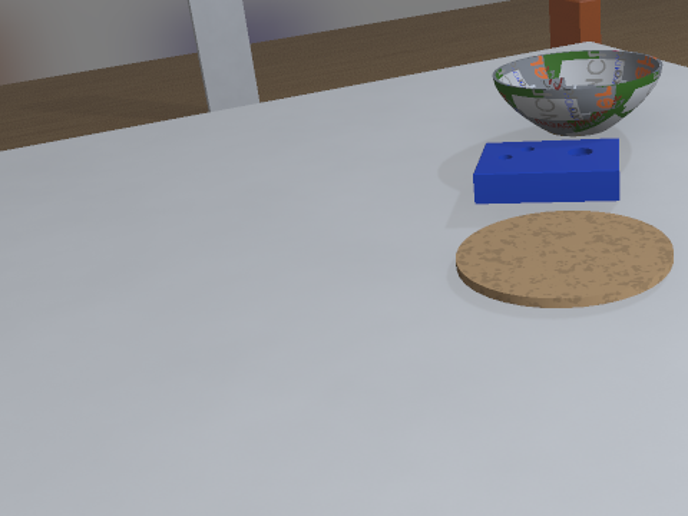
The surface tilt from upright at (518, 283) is 90 deg.
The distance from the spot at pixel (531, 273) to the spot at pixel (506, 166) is 9.6 cm.
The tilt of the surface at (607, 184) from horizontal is 90 deg.
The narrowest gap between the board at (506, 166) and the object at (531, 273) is 2.1 cm.
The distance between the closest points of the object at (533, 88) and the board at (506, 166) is 2.9 cm.
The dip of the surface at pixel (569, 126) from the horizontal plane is 40 deg.
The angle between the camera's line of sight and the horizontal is 23 deg.
